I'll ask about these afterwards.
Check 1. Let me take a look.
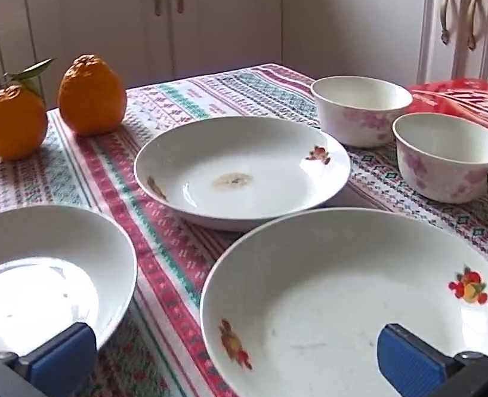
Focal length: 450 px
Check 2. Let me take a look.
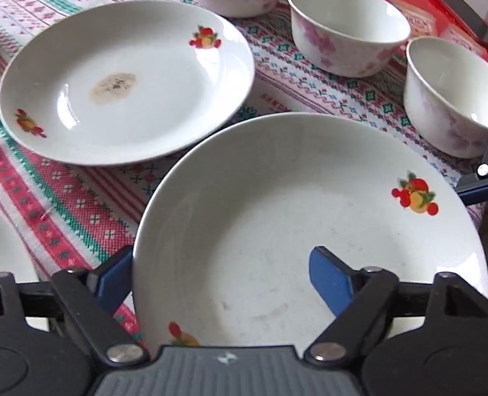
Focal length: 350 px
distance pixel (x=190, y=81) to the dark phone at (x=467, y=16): 49.5 centimetres
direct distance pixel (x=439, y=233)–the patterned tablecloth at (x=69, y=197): 21.6 centimetres
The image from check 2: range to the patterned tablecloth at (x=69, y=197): 18.9 centimetres
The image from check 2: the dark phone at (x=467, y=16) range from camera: 42.4 centimetres
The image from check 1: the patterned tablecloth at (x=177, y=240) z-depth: 33.1 centimetres
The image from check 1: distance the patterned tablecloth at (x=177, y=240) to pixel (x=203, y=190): 7.0 centimetres
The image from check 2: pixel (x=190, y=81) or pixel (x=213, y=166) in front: pixel (x=213, y=166)
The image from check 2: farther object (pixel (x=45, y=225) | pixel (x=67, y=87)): pixel (x=67, y=87)
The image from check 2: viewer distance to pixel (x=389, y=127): 24.8 centimetres
